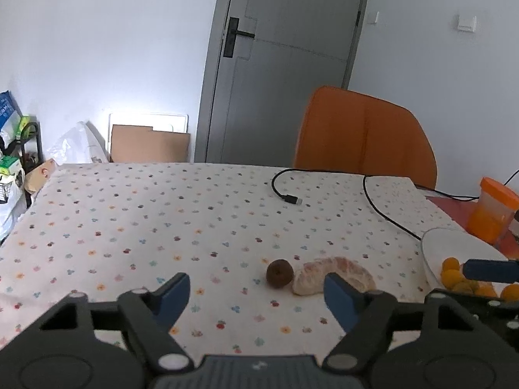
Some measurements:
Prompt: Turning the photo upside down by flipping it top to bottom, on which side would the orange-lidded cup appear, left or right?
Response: right

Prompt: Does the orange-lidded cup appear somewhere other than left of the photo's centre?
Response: yes

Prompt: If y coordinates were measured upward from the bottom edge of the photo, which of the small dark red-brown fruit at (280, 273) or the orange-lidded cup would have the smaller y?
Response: the small dark red-brown fruit

